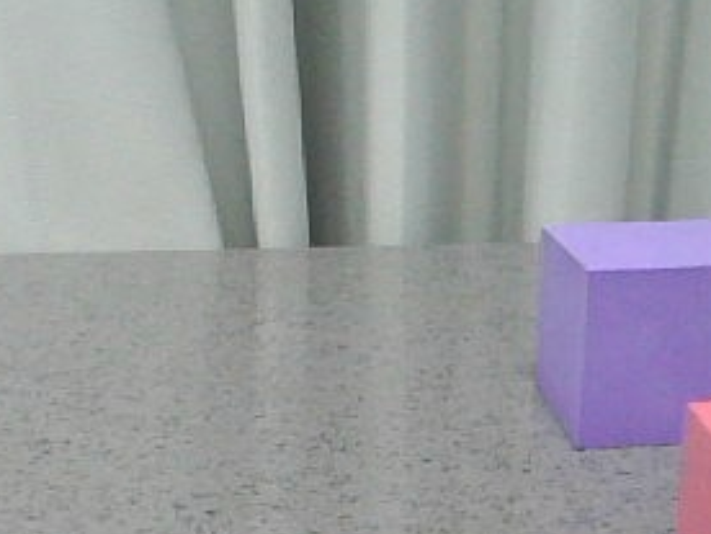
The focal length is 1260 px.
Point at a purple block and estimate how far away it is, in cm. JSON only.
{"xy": [655, 308], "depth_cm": 39.0}
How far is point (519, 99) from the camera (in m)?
0.675
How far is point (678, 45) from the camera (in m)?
0.678
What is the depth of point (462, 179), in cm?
69.2
